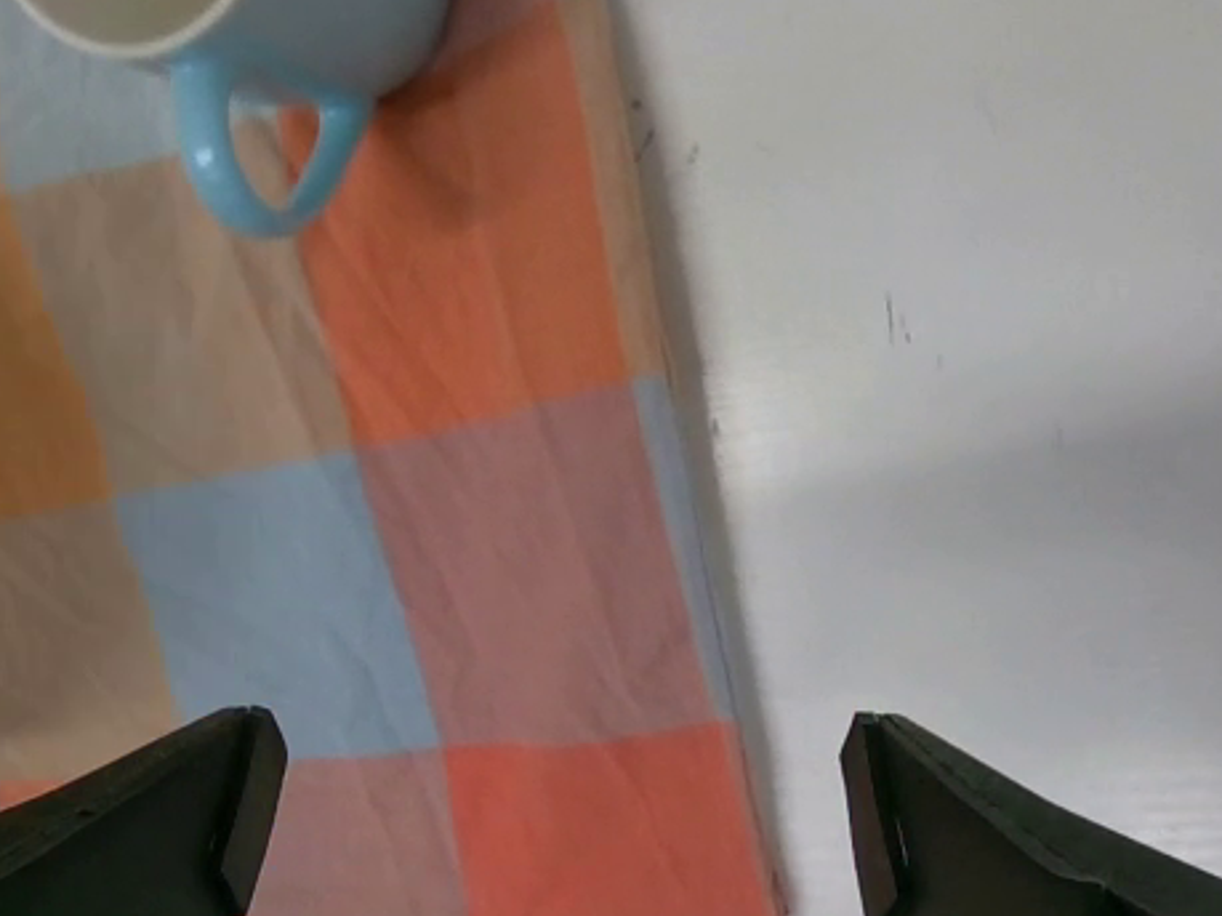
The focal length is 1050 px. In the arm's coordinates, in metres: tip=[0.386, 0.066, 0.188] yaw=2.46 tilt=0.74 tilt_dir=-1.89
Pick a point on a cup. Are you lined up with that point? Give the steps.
Cup: at (323, 38)
Spot straight below the gripper: (766, 564)
Error right in the picture ≈ -0.097 m
Error up in the picture ≈ 0.132 m
Picture right, in the arm's axes = (cos(yaw), sin(yaw)) = (cos(2.46), sin(2.46)) = (-0.777, 0.630)
Picture up, in the arm's axes = (-sin(yaw), cos(yaw)) = (-0.630, -0.777)
Move = error right × picture right + error up × picture up = -0.097 × (-0.777, 0.630) + 0.132 × (-0.630, -0.777) = (-0.008, -0.164) m
Target = tip + move = (0.386, 0.066) + (-0.008, -0.164) = (0.378, -0.098) m
Distance to move = √((-0.008)² + (-0.164)²) = 0.164 m
Lined up (within 0.02 m)? 0.164 ≥ 0.02, so no
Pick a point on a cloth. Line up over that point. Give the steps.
Cloth: at (91, 469)
Spot straight below the gripper: (766, 564)
Error right in the picture ≈ -0.235 m
Error up in the picture ≈ 0.024 m
Picture right, in the arm's axes = (cos(yaw), sin(yaw)) = (cos(2.46), sin(2.46)) = (-0.777, 0.630)
Picture up, in the arm's axes = (-sin(yaw), cos(yaw)) = (-0.630, -0.777)
Move = error right × picture right + error up × picture up = -0.235 × (-0.777, 0.630) + 0.024 × (-0.630, -0.777) = (0.167, -0.167) m
Target = tip + move = (0.386, 0.066) + (0.167, -0.167) = (0.553, -0.101) m
Distance to move = √(0.167² + (-0.167)²) = 0.236 m
Lined up already (within 0.02 m)? 0.236 ≥ 0.02, so no
